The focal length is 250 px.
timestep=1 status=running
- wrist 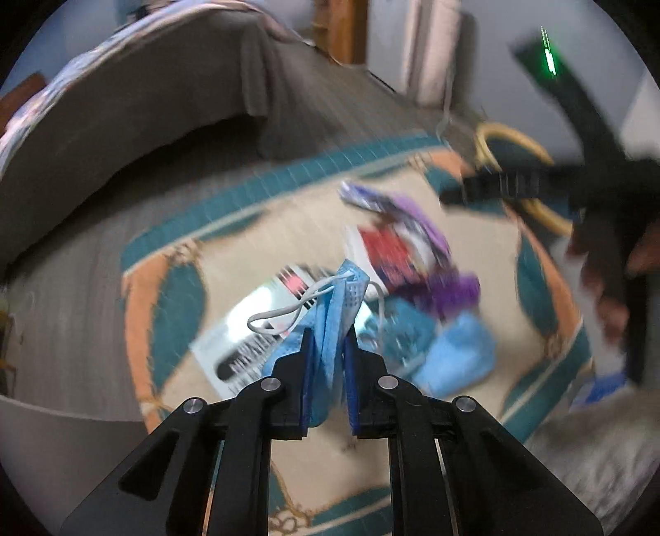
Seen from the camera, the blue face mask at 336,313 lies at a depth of 0.11 meters.
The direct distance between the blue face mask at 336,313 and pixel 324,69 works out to 1.57 meters.
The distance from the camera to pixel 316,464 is 0.17 meters.
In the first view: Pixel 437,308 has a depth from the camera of 0.21 meters.
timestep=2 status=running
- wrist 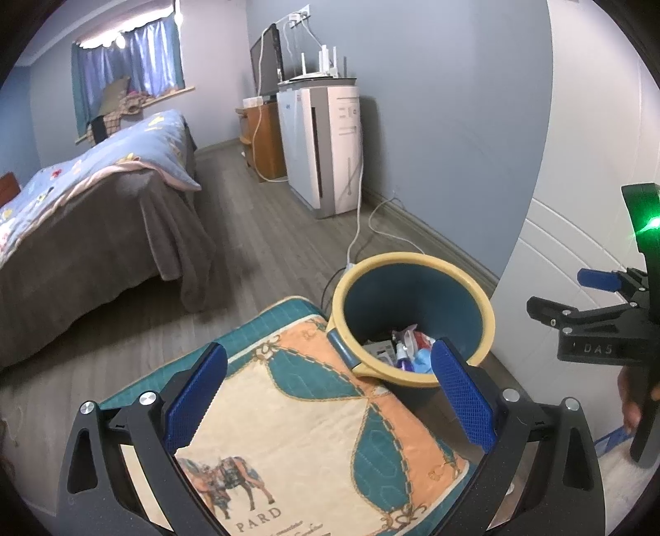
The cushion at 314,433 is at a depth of 0.26 meters.
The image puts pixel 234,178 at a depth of 1.65 meters.
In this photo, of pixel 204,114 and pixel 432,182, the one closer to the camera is pixel 432,182.
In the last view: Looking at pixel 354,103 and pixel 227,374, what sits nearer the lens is pixel 227,374.
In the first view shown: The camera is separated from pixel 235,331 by 0.20 meters.
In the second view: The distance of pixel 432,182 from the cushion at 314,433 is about 0.80 meters.
